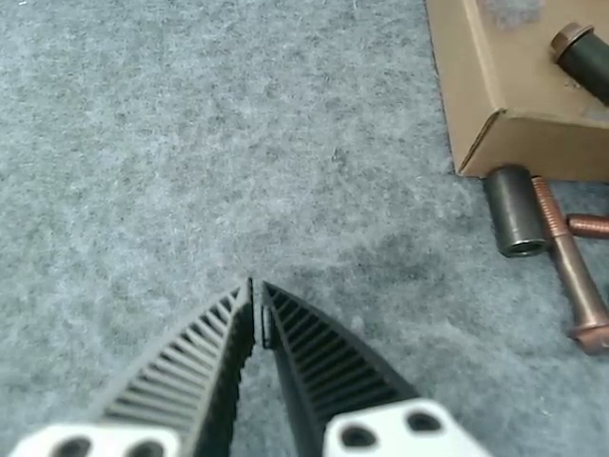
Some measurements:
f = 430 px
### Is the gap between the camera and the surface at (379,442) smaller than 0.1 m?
Yes.

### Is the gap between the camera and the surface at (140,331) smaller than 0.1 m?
No.

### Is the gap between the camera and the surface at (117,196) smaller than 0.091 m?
No.

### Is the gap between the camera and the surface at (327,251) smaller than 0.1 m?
No.

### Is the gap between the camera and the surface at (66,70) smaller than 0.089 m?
No.

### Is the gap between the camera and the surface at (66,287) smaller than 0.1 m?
No.

